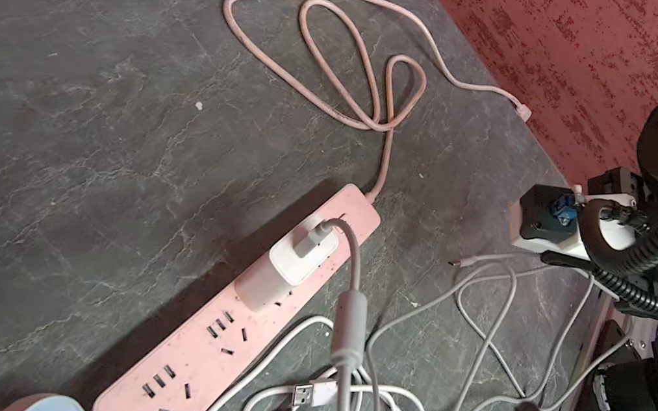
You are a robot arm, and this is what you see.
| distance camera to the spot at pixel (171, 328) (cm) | 31 |
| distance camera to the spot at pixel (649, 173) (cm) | 22 |
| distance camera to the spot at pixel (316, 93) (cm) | 45 |
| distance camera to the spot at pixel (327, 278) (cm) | 34 |
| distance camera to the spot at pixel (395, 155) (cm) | 47 |
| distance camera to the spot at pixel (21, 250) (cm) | 29 |
